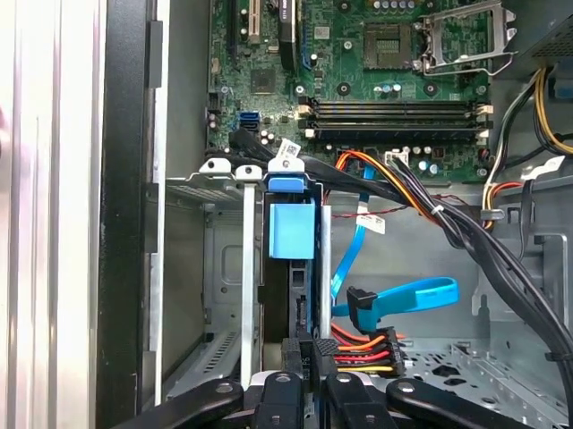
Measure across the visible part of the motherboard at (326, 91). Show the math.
True span ≈ 24.1 cm
Edges: (209, 91), (488, 91)
Span in pixels = 488 − 209 = 279 px
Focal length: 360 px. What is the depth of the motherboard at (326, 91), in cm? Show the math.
Depth = focal length × true span ÷ span in pixels = 360 × 24.1 ÷ 279 = 31.1 cm
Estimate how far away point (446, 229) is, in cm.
24.7
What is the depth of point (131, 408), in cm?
15.3
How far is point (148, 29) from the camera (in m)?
0.160
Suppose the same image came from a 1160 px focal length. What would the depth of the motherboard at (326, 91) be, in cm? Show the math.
Depth = focal length × true span ÷ span in pixels = 1160 × 24.1 ÷ 279 = 100.2 cm
